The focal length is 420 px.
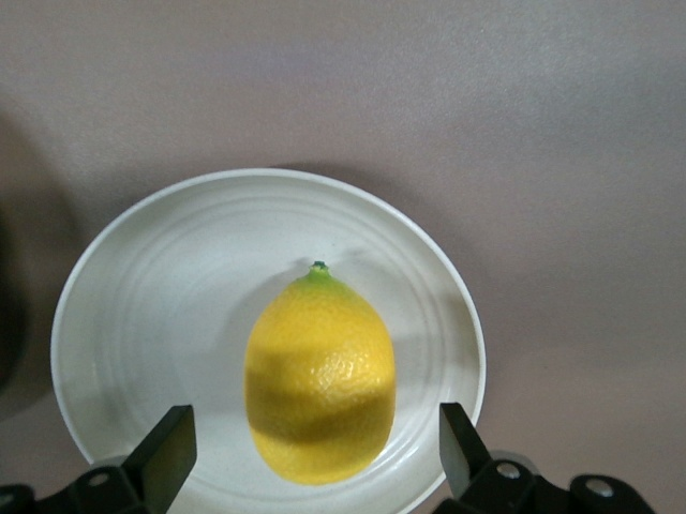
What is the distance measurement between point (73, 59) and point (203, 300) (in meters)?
0.119

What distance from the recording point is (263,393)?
0.511 feet

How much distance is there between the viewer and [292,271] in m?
0.199

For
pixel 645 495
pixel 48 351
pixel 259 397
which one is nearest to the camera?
pixel 259 397

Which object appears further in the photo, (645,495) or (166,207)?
(645,495)

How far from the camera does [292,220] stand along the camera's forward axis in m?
0.188

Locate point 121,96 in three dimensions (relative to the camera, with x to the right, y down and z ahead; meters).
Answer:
(-0.099, -0.071, 0.181)

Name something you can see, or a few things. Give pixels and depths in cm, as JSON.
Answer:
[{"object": "lemon", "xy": [319, 375], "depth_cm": 15.0}]

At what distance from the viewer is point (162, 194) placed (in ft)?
0.554

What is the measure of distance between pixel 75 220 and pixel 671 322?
0.304 m

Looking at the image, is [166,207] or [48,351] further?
[48,351]

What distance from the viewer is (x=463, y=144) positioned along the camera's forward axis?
0.621 ft

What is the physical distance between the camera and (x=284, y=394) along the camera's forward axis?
15.1 centimetres

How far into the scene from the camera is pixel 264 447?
0.159m

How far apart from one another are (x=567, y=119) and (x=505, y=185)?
0.039 m

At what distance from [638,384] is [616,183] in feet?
0.371

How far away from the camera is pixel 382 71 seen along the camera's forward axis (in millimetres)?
180

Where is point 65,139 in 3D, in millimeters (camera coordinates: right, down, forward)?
(-126, -54, 185)
